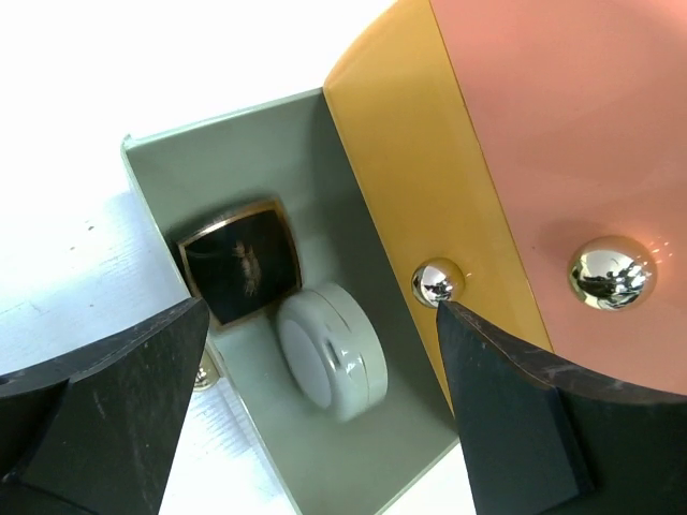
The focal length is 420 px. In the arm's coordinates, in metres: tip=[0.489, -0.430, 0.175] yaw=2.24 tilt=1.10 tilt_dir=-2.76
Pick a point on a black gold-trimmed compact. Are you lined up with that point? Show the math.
Black gold-trimmed compact: at (239, 260)
Going straight down, the gripper lands at: (243, 313)
Error right in the image ≈ -0.004 m
Error up in the image ≈ 0.029 m
Image right, in the arm's axes = (cos(yaw), sin(yaw)) = (cos(2.24), sin(2.24)) = (-0.620, 0.784)
Image up, in the arm's axes = (-sin(yaw), cos(yaw)) = (-0.784, -0.620)
Move = error right × image right + error up × image up = -0.004 × (-0.620, 0.784) + 0.029 × (-0.784, -0.620) = (-0.020, -0.021) m
Target = tip + move = (0.489, -0.430) + (-0.020, -0.021) = (0.469, -0.451) m
Length of the move = √((-0.020)² + (-0.021)²) = 0.029 m
Lined up (within 0.02 m)? 0.029 ≥ 0.02, so no
